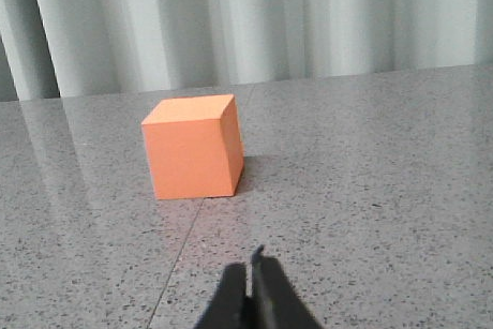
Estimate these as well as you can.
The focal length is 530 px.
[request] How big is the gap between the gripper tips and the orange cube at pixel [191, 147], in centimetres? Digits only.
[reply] 27.3
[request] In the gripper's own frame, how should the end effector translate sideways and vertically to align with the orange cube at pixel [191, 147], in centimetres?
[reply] left by 4.3 / down by 5.9
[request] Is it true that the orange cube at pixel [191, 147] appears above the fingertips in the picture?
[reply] yes
